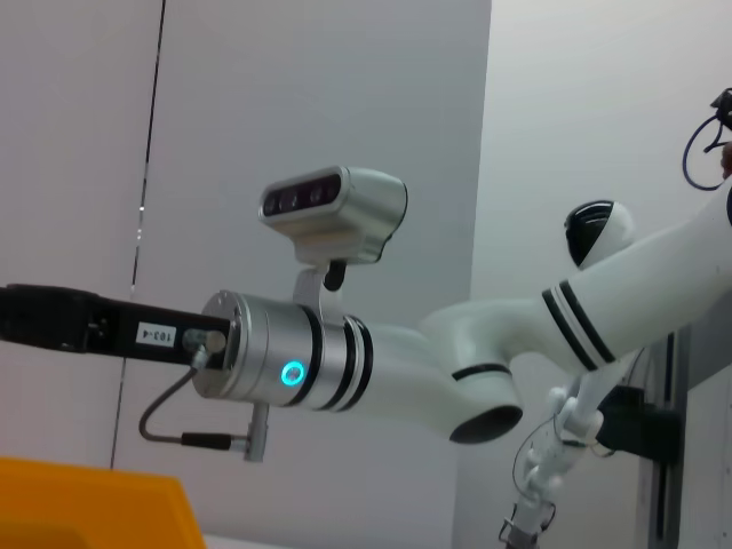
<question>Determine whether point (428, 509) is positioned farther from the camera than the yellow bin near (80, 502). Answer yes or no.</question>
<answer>yes</answer>
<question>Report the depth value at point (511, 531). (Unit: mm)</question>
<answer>Estimated at 1875 mm.</answer>
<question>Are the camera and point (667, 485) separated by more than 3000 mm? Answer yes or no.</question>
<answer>no</answer>
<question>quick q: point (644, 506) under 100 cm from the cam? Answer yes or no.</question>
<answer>no</answer>
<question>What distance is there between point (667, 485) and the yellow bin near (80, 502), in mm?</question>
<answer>Straight line: 1699 mm.</answer>
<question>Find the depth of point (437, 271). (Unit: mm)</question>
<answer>Roughly 805 mm.</answer>
